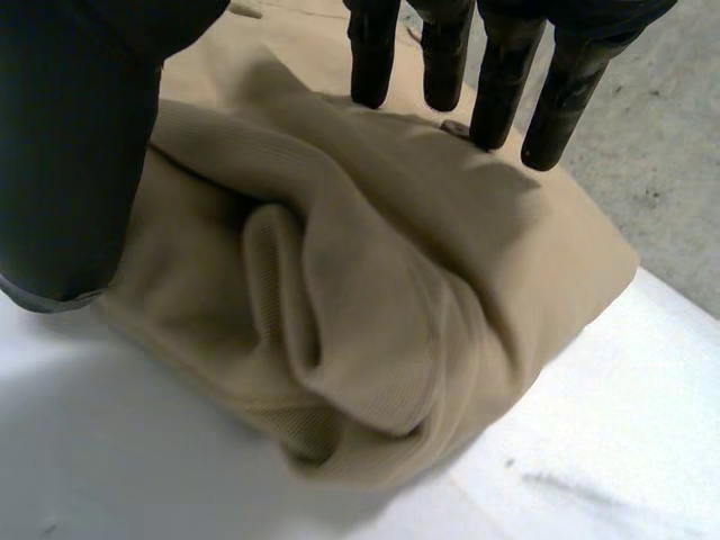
the point at 718,318 camera depth: 52.2 centimeters
the point at 631,129 camera range: 53.4 centimeters
depth of the point at 689,26: 48.9 centimeters
measured depth of the point at 692,272: 52.7 centimeters
the point at 662,69 z-depth: 50.8 centimeters
the point at 692,272 to the point at 701,263 dist: 1.4 centimeters
